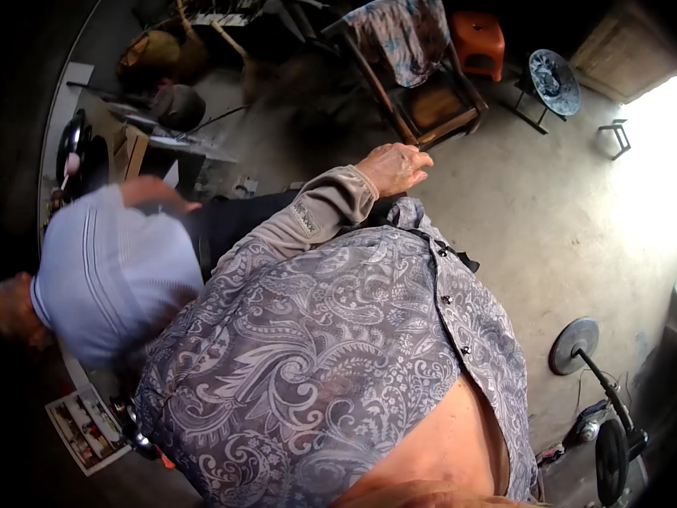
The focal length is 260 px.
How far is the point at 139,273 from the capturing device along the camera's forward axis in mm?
428

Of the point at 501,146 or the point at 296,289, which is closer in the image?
the point at 296,289

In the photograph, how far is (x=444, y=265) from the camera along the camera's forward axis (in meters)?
0.226

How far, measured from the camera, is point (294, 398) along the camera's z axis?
0.129 metres

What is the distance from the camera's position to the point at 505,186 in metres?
1.057

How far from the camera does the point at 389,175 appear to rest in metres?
0.336

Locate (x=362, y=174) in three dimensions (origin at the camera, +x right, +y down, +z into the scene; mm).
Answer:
(32, -103, 330)

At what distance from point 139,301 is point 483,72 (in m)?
1.628

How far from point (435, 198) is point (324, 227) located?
1.023 m

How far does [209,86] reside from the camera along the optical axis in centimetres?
156.1

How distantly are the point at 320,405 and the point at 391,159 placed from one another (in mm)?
312

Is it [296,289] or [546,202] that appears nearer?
[296,289]

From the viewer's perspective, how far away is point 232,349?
0.140 metres

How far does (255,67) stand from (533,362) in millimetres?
2304

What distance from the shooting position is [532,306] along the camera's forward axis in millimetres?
1076

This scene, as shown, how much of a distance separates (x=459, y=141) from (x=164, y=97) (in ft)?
5.936

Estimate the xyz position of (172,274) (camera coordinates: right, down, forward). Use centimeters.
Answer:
(-36.7, 4.7, 49.4)

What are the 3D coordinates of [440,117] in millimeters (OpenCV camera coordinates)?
(399, -516, 848)

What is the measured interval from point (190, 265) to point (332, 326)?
0.516 m

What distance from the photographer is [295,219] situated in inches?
13.30
